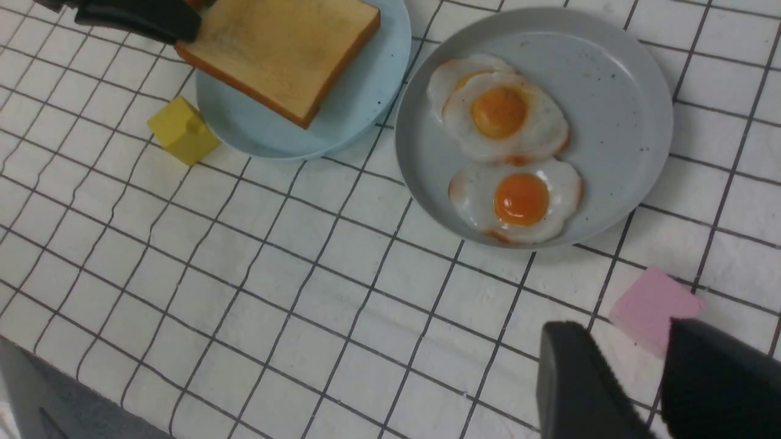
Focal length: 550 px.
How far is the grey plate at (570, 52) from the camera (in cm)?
37.0
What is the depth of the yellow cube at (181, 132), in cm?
42.7
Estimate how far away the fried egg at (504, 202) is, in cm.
36.7
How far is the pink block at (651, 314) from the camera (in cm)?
30.6
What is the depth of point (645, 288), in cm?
31.5
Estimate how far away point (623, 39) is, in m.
0.39
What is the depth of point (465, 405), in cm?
35.2
